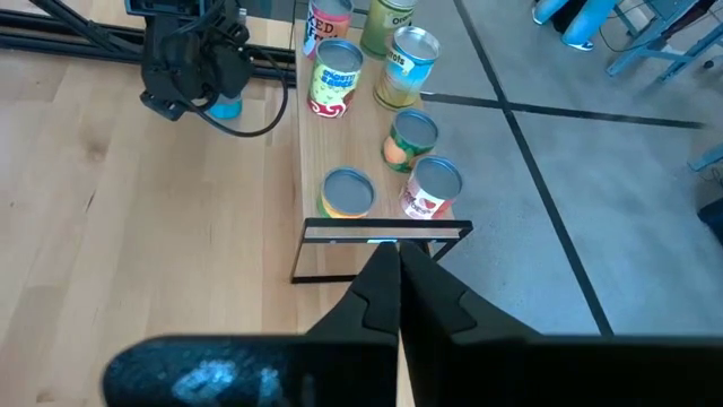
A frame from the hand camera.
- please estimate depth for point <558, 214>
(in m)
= 1.95
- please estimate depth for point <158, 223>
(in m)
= 0.52
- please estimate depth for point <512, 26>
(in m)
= 2.94
